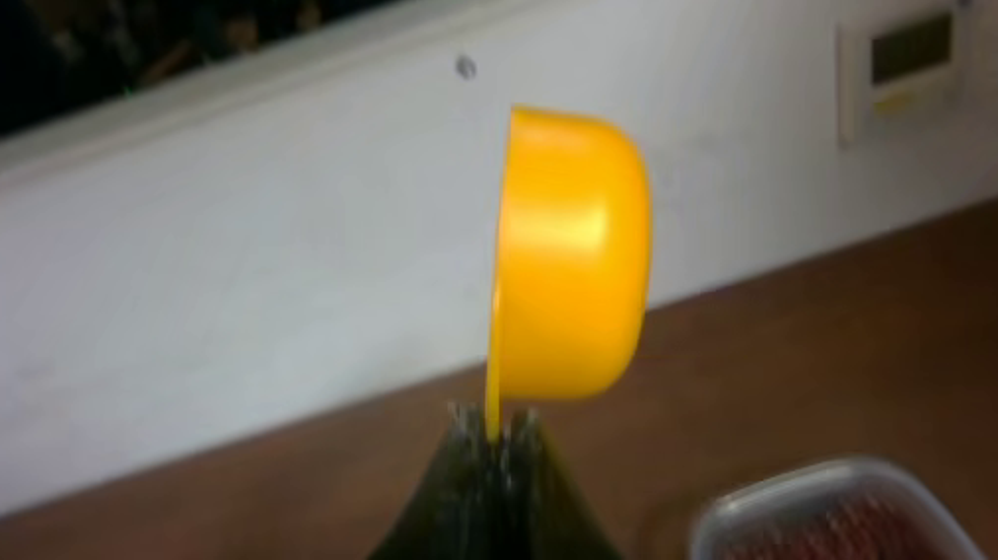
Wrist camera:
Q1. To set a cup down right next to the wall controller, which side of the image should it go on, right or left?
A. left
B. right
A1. B

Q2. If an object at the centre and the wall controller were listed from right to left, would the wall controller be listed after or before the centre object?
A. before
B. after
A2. A

